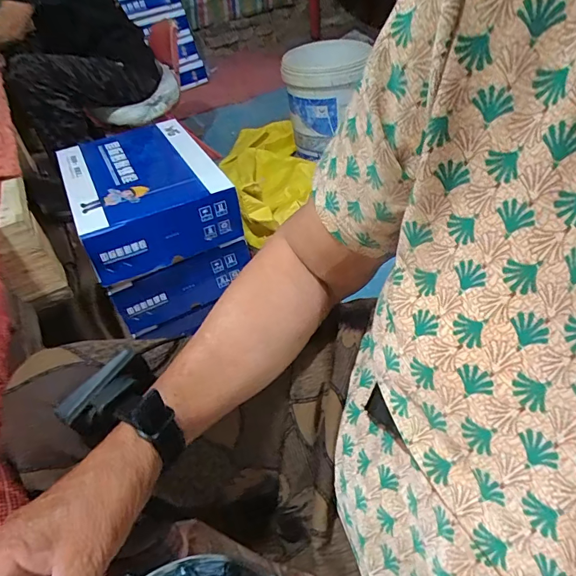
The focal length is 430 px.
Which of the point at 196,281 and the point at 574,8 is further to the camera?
the point at 196,281

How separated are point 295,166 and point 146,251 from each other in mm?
899

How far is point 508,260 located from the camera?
0.718 ft

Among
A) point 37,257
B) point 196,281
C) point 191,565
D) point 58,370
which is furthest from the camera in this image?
point 196,281

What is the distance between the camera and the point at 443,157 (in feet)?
0.74

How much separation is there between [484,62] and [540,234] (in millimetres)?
88

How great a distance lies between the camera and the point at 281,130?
5.940ft

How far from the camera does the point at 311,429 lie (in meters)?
0.40

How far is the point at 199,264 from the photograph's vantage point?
2.864 feet

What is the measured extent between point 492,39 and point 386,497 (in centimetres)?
28.5

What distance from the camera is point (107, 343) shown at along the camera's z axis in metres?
0.39

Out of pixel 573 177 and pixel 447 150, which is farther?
pixel 447 150

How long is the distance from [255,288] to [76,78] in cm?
132.0

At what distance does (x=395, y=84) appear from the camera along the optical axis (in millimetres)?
246

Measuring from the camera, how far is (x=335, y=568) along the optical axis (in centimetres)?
34.8

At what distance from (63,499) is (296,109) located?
144.8 cm

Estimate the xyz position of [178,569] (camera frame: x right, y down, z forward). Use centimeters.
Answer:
(-12.6, 32.5, 49.1)

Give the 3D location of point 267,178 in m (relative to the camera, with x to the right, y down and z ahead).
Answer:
(-0.073, -0.392, 1.527)

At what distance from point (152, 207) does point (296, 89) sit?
895 millimetres

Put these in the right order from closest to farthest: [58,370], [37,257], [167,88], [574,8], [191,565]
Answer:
[574,8], [58,370], [191,565], [37,257], [167,88]

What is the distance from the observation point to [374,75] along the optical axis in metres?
0.25

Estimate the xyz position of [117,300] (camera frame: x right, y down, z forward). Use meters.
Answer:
(-0.334, 0.025, 0.830)

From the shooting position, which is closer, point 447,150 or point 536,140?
point 536,140
